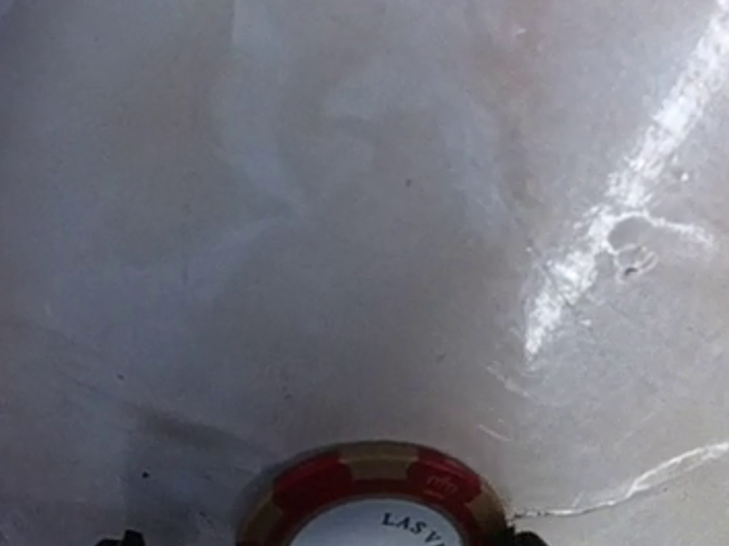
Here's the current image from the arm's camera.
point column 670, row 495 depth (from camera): 10.4 cm.
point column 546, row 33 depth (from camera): 8.1 cm.
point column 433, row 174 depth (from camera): 8.5 cm.
